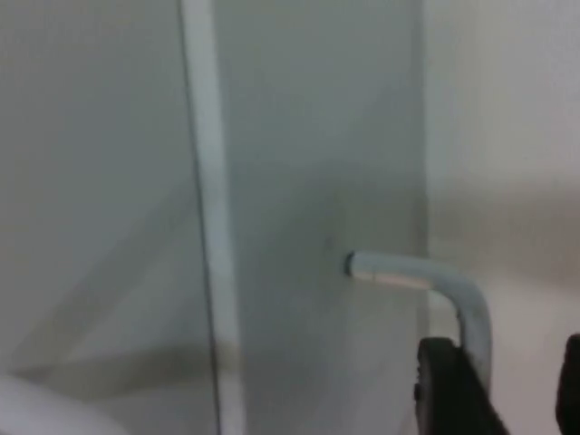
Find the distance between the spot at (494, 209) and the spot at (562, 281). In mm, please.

25 mm

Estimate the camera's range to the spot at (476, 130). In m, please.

0.153 m

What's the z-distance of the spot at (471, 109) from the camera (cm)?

15.3 cm

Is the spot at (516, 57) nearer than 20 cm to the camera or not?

Yes

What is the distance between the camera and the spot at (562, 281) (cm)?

14.7 cm

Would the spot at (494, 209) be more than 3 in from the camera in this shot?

Yes

